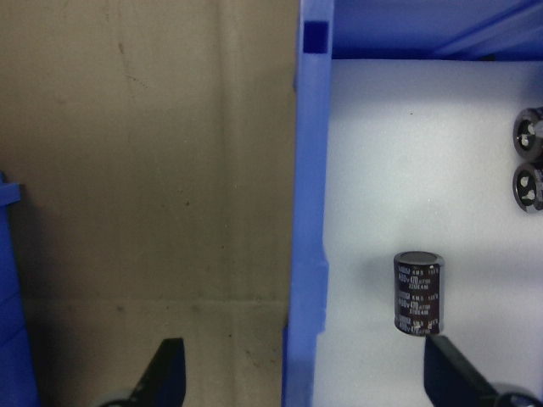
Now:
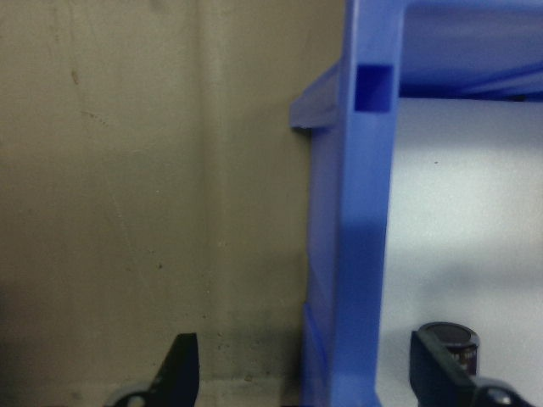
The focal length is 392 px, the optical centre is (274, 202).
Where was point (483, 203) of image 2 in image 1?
[453, 150]
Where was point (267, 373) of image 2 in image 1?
[274, 295]
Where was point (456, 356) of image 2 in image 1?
[421, 272]
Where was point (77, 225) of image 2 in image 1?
[122, 168]
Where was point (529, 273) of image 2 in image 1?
[494, 211]
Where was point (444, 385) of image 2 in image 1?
on the gripper
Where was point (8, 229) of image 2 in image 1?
[69, 171]
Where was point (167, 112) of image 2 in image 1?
[193, 76]
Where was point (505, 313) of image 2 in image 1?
[473, 245]
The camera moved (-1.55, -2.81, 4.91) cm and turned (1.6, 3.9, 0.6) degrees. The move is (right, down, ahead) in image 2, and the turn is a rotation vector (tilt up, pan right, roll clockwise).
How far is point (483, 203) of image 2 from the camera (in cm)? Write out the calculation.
In image 1: (453, 150)
Lens distortion: small
Without the rotation = (453, 150) rotated by (-1.6, -3.9, -0.6) degrees = (421, 161)
Disparity in x = 421 - 483 = -62 px
Pixels from centre = 421 - 274 = 147 px
Depth = (focal length · move right - pixels from centre · move ahead) / disparity = (392 · (-1.55) - 147 · 4.91) / (-62) = (-607.6 - 721.77) / (-62) = -1329.37 / (-62) = 21.4 cm
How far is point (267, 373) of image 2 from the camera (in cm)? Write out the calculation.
In image 1: (274, 295)
Lens distortion: small
Without the rotation = (274, 295) rotated by (-1.6, -3.9, -0.6) degrees = (248, 307)
Disparity in y = 307 - 373 = -66 px
Pixels from centre = 307 - 202 = 105 px
Depth = (focal length · move down - pixels from centre · move ahead) / disparity = (392 · (-2.81) - 105 · 4.91) / (-66) = (-1101.52 - 515.55) / (-66) = -1617.07 / (-66) = 24.5 cm
